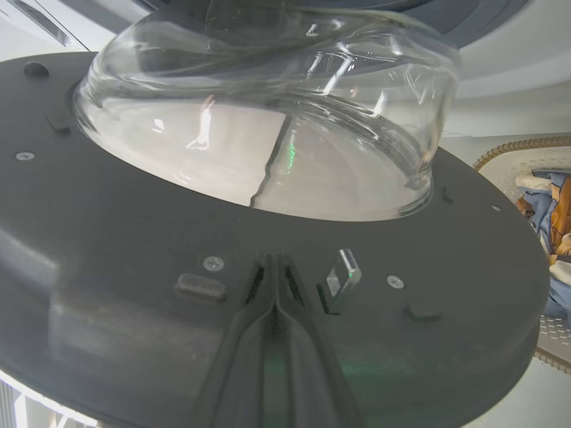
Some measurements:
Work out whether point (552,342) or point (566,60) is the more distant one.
point (552,342)
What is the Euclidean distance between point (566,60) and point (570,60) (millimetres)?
3 millimeters
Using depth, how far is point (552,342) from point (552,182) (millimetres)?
190 millimeters
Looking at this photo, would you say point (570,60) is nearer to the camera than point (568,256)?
yep
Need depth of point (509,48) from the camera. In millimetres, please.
234 millimeters
